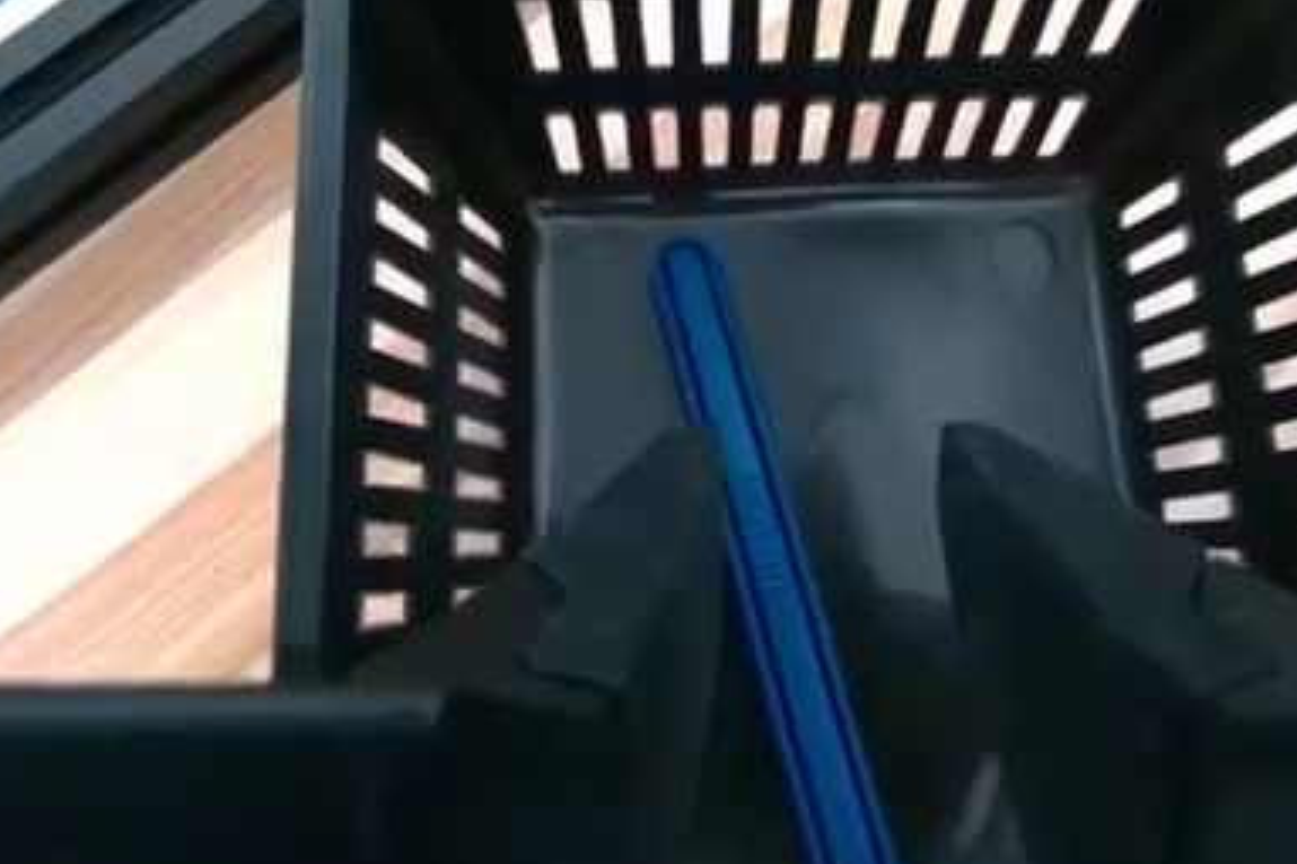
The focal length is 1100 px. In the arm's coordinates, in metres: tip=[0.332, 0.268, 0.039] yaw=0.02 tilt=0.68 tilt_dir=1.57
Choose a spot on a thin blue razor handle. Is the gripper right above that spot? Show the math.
Thin blue razor handle: at (750, 482)
Going straight down, the gripper lands at: (814, 521)
Gap right in the picture ≈ -0.008 m
Gap up in the picture ≈ 0.005 m
Picture right, in the arm's axes = (cos(yaw), sin(yaw)) = (cos(0.02), sin(0.02)) = (1.000, 0.020)
Picture up, in the arm's axes = (-sin(yaw), cos(yaw)) = (-0.020, 1.000)
Move = gap right · picture right + gap up · picture up = -0.008 · (1.000, 0.020) + 0.005 · (-0.020, 1.000) = (-0.008, 0.005) m
Target = tip + move = (0.332, 0.268) + (-0.008, 0.005) = (0.324, 0.273) m
Length of the move = √((-0.008)² + 0.005²) = 0.009 m
Lined up (within 0.02 m)? 0.009 < 0.02, so yes
